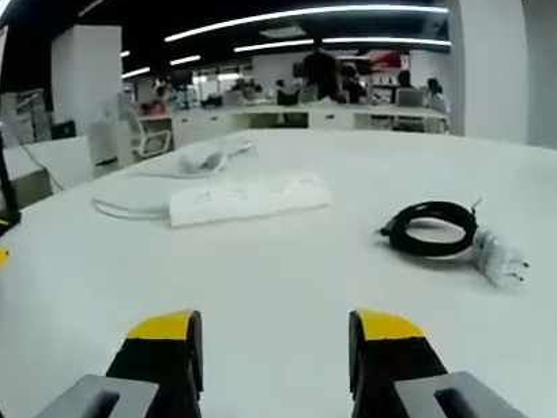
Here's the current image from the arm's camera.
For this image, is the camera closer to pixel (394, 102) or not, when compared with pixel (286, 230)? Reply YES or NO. NO
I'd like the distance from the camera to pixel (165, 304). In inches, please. 8.1
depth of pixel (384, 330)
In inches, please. 3.5
